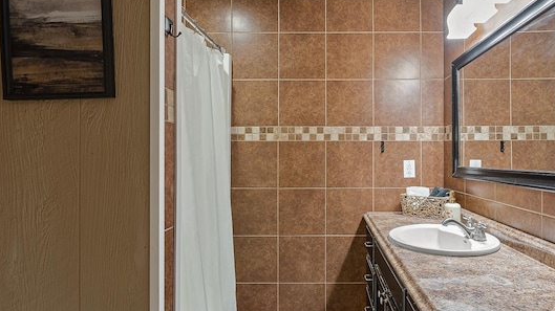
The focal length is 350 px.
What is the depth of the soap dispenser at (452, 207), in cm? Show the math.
Endpoints: (451, 190), (453, 219)
True span ≈ 15.8 cm
Apparent span = √((453 − 451)² + (219 − 190)²) = 29 px
Distance = focal length × true span / apparent span = 350 × 15.8 / 29 = 190.7 cm
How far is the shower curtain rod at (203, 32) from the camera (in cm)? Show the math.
Endpoints: (181, 7), (225, 52)
True span ≈ 34.7 cm
Apparent span = √((225 − 181)² + (52 − 7)²) = 63 px
Distance = focal length × true span / apparent span = 350 × 34.7 / 63 = 192.8 cm
